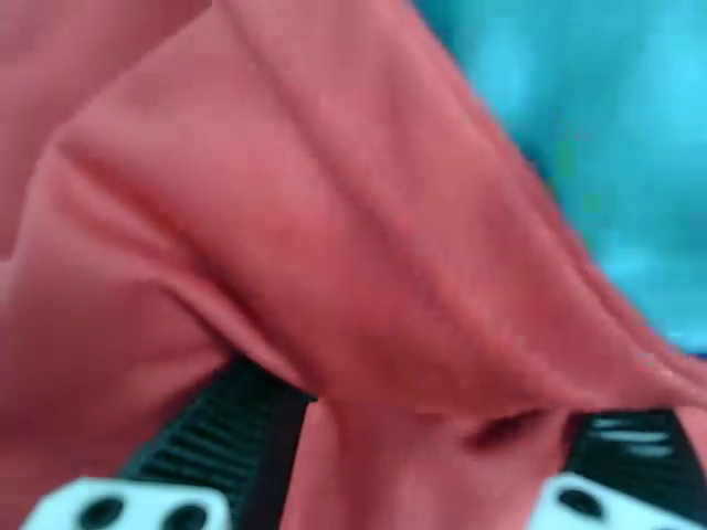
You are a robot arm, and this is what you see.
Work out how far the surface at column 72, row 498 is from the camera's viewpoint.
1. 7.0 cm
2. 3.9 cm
1.
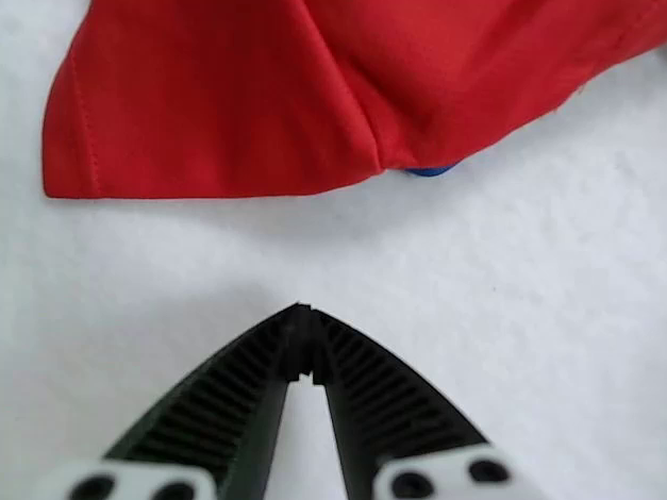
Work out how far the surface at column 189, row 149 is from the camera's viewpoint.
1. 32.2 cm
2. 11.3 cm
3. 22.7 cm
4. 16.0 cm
4.
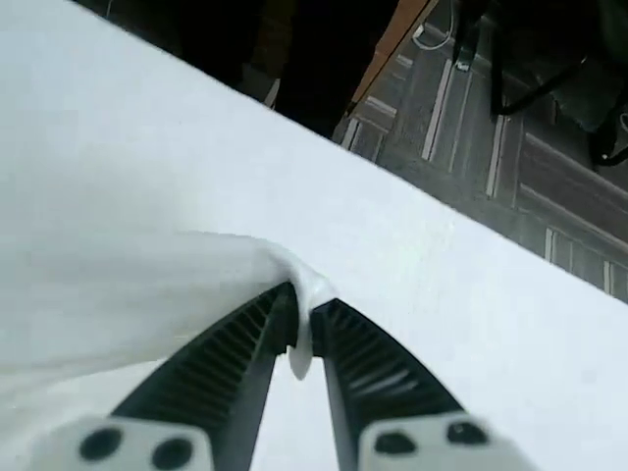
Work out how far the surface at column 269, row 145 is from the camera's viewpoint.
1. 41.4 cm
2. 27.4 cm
2.
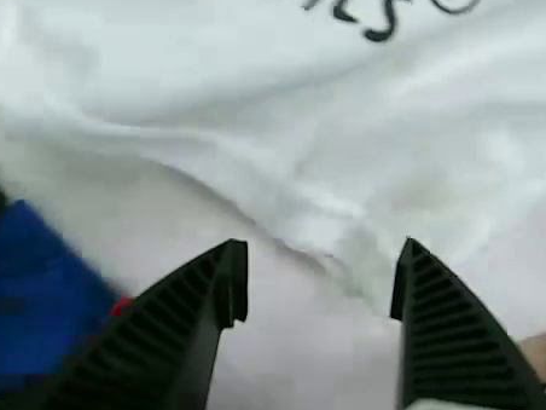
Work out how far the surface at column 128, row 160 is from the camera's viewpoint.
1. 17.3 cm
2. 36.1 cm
1.
